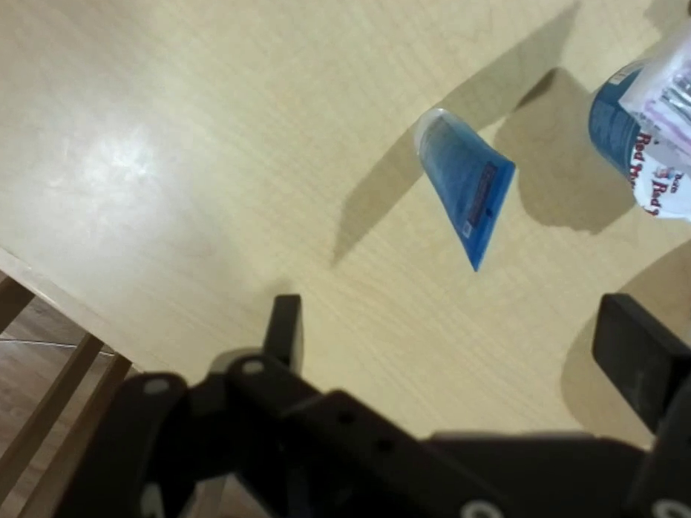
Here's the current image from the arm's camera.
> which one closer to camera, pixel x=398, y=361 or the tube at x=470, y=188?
the tube at x=470, y=188
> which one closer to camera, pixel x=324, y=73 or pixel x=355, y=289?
pixel x=324, y=73
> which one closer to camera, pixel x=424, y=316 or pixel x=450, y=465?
pixel x=450, y=465
